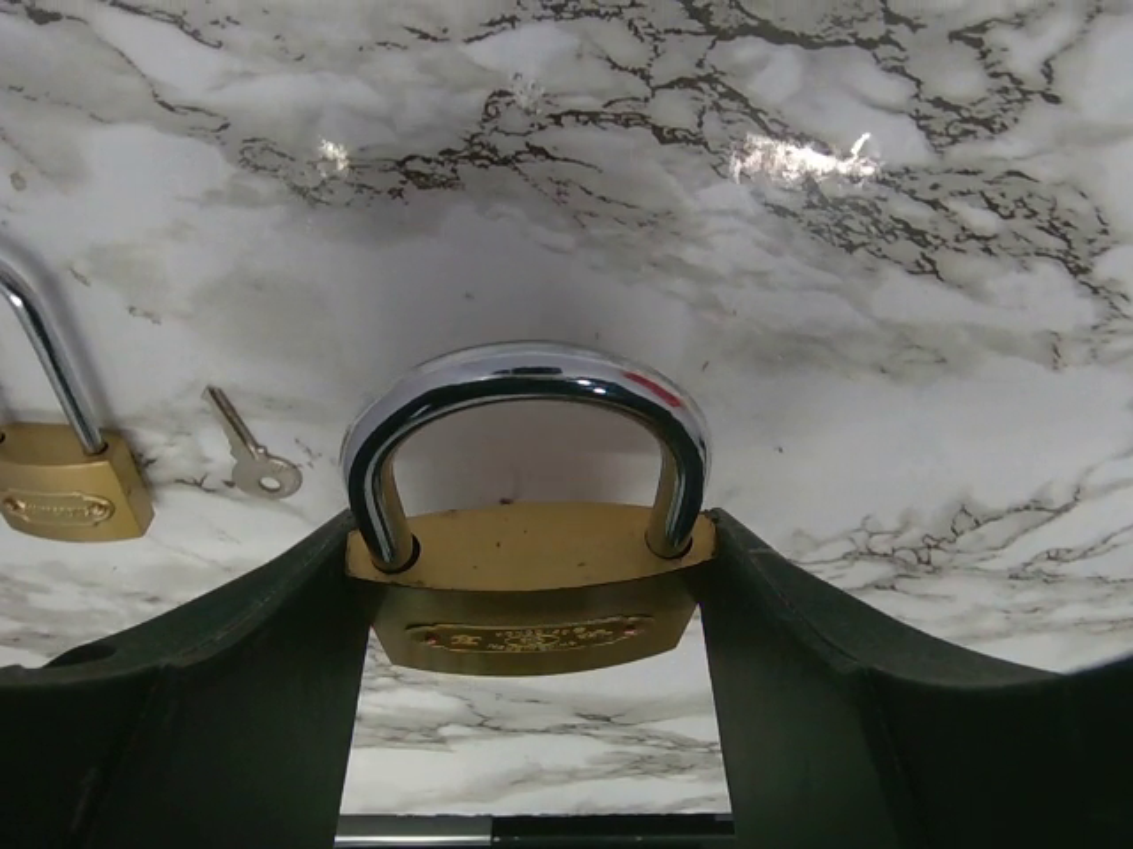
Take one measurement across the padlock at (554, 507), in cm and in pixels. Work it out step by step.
Actual size ≈ 5.5 cm
Edge pixels: (357, 517), (702, 500)
Apparent size = √((702 - 357)² + (517 - 500)²) = 345 px
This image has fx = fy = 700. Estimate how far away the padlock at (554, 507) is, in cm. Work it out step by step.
Distance = focal length · actual size / apparent size = 700 · 5.5 / 345 = 11.2 cm
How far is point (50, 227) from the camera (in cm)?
12.1
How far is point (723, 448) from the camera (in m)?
0.162
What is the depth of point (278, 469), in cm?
16.2
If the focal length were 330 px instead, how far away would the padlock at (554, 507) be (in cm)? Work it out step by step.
Distance = focal length · actual size / apparent size = 330 · 5.5 / 345 = 5.3 cm
